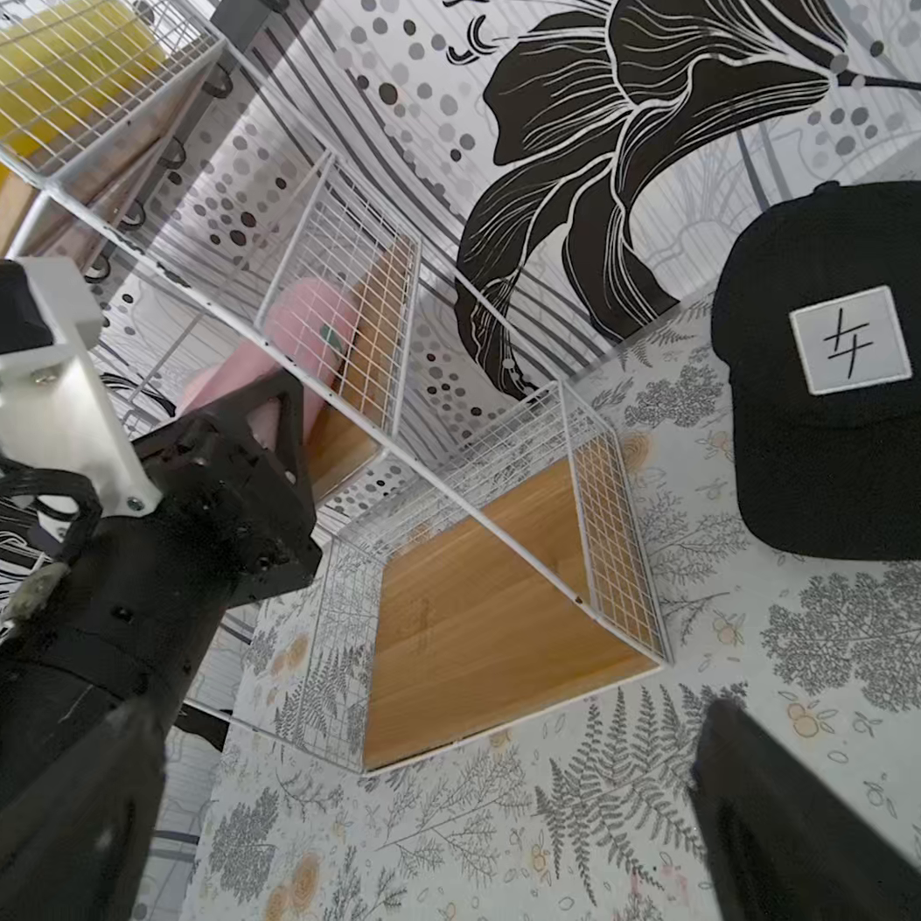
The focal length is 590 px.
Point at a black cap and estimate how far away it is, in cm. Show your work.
Location: (904, 299)
Endpoints: (913, 182), (913, 558)
Apparent size = 558 - 182 = 376 px
Real size ≈ 19.4 cm
Distance from the camera = focal length * real size / apparent size = 590 * 19.4 / 376 = 30.4 cm
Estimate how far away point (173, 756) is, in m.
0.73
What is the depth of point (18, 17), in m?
0.45
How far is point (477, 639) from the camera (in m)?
0.49
